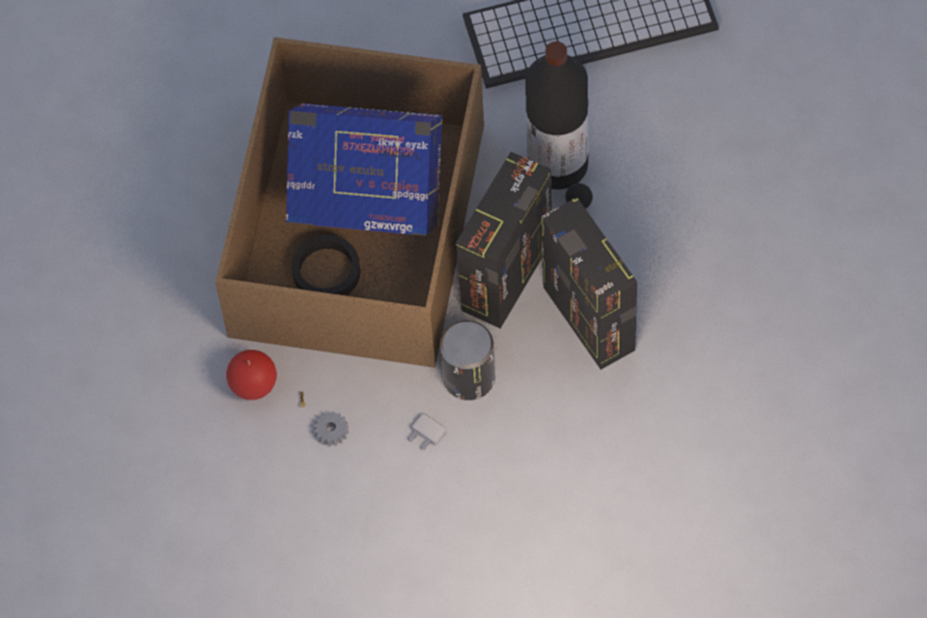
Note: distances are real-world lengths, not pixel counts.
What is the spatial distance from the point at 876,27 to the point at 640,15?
349 mm

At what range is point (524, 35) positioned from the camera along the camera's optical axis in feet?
15.851

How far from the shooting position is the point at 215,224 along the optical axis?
4719mm

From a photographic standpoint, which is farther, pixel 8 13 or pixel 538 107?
pixel 8 13

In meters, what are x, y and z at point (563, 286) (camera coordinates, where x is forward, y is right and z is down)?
(4.545, 0.139, -0.032)

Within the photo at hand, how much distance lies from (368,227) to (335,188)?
7.1 centimetres

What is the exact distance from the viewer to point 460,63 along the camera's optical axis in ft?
15.193

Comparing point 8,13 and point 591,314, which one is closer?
point 591,314

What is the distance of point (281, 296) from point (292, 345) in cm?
14.8

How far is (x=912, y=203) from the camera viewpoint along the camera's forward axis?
4696 mm

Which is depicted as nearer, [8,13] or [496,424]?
[496,424]

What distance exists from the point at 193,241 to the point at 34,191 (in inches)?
9.90

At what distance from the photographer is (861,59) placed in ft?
15.777

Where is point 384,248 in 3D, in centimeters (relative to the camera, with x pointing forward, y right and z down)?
(468.8, -11.3, -8.7)

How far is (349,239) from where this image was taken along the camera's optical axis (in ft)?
15.410

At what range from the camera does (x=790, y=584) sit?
443.4cm

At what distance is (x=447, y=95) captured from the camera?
185.28 inches
